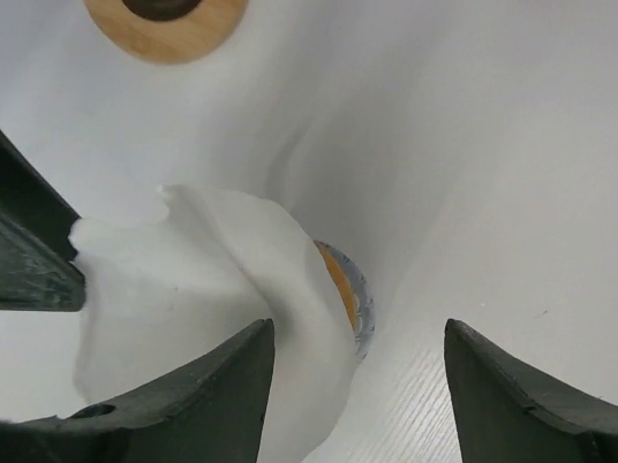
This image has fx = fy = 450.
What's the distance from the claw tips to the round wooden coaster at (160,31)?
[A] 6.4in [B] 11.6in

[B]

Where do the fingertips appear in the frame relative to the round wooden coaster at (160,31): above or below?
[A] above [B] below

[B]

